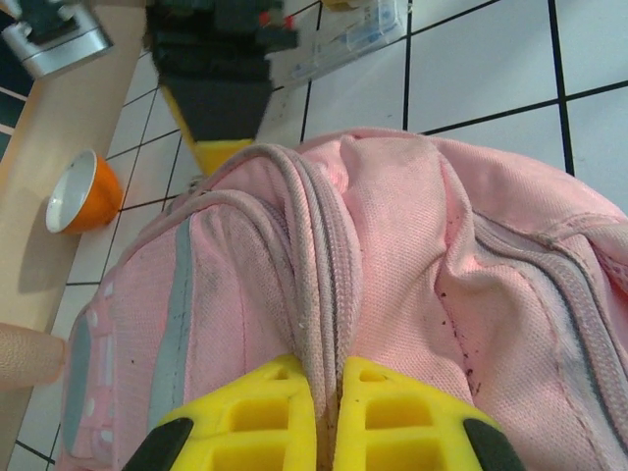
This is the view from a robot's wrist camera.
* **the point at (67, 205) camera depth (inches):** 20.9
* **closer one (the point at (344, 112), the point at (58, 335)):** point at (344, 112)
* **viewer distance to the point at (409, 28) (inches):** 12.7
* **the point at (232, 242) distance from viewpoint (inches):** 4.3
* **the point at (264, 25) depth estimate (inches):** 7.5
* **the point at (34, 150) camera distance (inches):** 22.1
